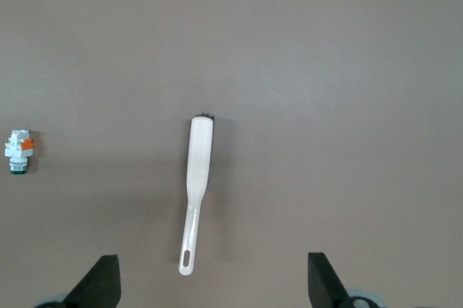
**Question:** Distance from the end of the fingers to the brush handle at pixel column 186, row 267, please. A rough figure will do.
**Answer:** 44 cm

